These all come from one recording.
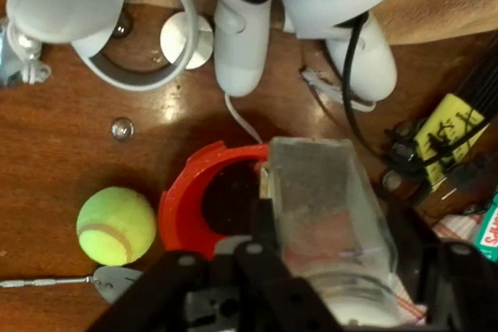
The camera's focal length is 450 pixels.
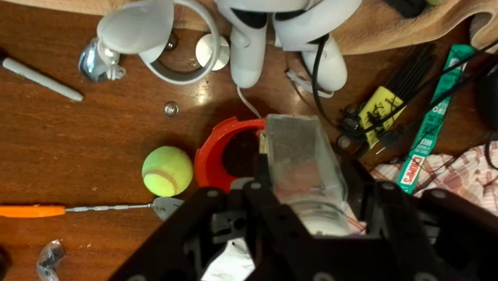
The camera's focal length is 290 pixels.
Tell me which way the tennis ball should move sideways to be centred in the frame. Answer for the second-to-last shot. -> right
